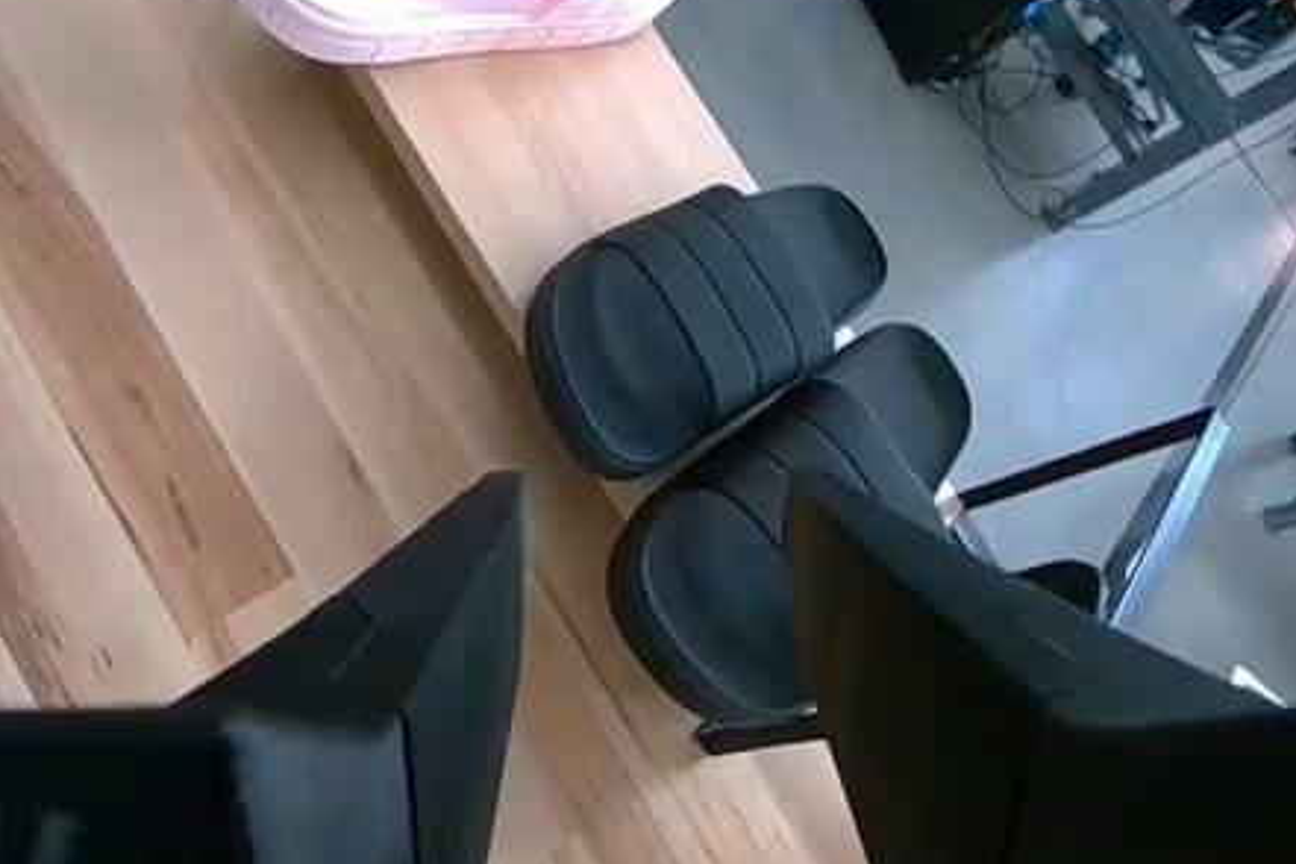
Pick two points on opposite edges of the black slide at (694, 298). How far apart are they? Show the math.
Physical span ≈ 8.8 cm
Endpoints: (643, 217), (760, 401)
Apparent span = sqrt((760 - 643)^2 + (401 - 217)^2) = 218 px
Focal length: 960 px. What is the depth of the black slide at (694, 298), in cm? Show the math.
Distance = focal length * physical span / apparent span = 960 * 8.8 / 218 = 38.8 cm
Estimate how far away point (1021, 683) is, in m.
0.061
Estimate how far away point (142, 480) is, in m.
0.328
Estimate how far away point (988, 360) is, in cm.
244.1
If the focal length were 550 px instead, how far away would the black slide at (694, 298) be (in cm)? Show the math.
Distance = focal length * physical span / apparent span = 550 * 8.8 / 218 = 22.2 cm
